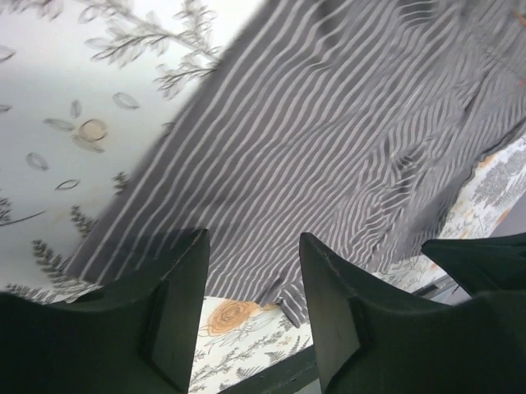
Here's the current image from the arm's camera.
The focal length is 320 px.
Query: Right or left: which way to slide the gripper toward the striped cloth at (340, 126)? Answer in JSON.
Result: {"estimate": "right"}
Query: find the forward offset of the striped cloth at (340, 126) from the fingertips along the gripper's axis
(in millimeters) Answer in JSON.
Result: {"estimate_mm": 60}
